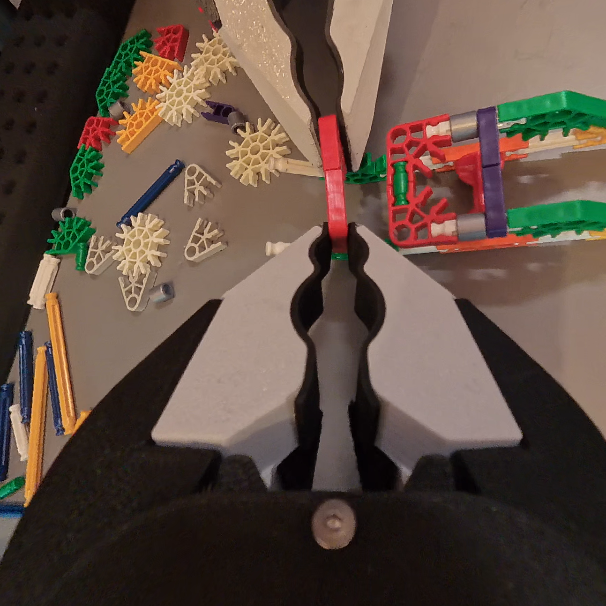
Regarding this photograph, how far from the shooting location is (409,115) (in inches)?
6.72

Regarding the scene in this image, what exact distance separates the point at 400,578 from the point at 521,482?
0.025 metres

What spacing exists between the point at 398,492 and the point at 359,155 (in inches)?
4.95

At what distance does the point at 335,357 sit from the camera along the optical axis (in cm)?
17.6

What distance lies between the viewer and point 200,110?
22.8cm

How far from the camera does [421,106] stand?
168 mm

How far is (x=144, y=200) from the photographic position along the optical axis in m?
0.231

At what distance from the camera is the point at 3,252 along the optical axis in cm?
25.5

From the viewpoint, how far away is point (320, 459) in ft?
0.572

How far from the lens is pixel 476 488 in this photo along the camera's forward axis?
2.31 inches

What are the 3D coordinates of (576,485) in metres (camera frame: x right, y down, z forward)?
(0.042, 0.027, 0.057)

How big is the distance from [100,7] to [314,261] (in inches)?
11.08

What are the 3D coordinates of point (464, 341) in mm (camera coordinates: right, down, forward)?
(36, 8, 80)

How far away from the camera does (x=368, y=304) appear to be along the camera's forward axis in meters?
0.103

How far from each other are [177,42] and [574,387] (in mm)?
286

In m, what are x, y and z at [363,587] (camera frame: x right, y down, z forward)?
(0.008, 0.033, 0.047)
